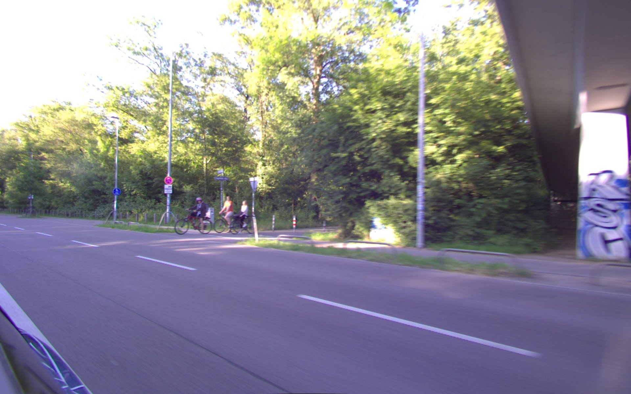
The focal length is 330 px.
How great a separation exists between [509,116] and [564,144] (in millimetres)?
2973

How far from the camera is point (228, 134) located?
81.4 feet

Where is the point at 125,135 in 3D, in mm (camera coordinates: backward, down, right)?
(-49131, -8758, -27764)

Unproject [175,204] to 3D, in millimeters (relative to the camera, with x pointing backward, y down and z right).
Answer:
(-31249, 746, -12933)

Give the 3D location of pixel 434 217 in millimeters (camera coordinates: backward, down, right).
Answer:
(-10509, 674, 3965)

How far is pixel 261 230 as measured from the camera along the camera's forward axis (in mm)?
19881

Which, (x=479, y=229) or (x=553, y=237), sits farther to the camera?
(x=553, y=237)

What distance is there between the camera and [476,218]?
439 inches

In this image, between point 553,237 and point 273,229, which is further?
point 273,229

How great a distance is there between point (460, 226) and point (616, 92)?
210 inches

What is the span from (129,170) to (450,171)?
32.6 metres

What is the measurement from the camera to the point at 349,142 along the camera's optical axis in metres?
15.3

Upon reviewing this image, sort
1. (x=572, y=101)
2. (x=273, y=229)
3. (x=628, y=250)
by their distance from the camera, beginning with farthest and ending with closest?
(x=273, y=229), (x=572, y=101), (x=628, y=250)

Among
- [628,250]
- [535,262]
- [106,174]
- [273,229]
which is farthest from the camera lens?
[106,174]

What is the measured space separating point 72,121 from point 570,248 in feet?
171

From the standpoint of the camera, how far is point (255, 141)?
103ft

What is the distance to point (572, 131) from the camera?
1278 cm

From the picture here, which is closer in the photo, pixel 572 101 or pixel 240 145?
pixel 572 101

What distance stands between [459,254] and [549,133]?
350 inches

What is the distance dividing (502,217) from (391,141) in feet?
15.8

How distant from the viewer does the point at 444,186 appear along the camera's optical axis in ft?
38.3

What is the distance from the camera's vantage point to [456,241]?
1110 centimetres

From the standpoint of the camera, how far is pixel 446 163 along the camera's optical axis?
12.6 meters
